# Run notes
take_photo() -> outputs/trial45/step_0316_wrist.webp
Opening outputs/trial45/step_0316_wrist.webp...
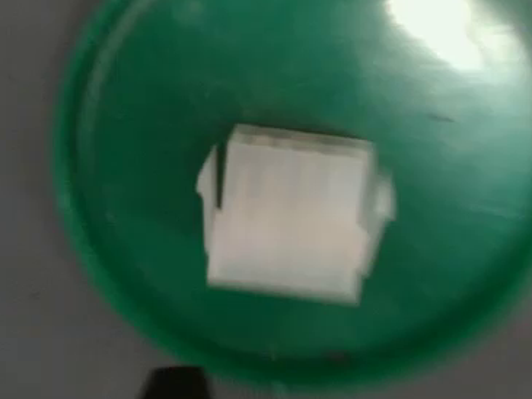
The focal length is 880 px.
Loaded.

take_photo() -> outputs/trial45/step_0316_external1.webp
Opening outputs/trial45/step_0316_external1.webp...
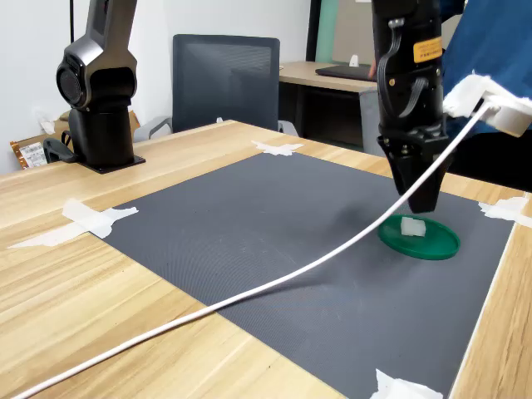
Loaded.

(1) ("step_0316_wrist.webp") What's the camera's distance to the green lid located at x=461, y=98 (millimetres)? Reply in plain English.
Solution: It's 166 millimeters away.
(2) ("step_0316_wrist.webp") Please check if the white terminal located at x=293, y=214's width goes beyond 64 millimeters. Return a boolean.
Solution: False
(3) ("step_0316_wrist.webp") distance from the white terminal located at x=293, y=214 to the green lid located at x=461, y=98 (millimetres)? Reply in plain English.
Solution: 38 millimeters or so.
